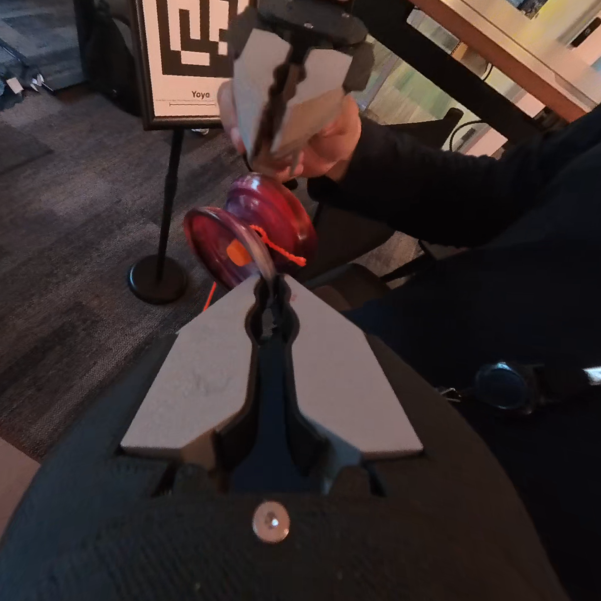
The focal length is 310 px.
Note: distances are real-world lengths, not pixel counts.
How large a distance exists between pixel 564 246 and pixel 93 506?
29.0cm

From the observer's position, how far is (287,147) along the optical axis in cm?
15.2

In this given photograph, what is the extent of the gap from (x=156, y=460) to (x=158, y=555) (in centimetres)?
1.9

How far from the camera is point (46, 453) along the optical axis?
90.2cm

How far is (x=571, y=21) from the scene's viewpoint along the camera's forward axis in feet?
7.590

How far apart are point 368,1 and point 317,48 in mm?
894

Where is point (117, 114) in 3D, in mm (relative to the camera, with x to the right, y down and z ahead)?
(-1038, -1041, 1672)

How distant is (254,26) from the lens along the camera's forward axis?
7.54 inches

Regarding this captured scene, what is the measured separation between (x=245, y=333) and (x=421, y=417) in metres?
0.052

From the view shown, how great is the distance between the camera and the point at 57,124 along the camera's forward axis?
4.818 feet

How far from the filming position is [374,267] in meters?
1.992

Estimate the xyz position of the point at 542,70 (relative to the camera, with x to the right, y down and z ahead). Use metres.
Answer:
(0.576, -0.556, 0.819)

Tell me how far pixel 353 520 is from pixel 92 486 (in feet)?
0.156

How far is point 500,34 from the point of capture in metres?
0.826

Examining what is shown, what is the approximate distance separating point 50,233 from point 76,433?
1.558 m

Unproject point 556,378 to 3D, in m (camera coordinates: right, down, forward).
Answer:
(0.146, 0.045, 0.193)

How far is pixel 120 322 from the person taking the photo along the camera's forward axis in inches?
46.42

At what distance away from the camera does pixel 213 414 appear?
2.72 inches
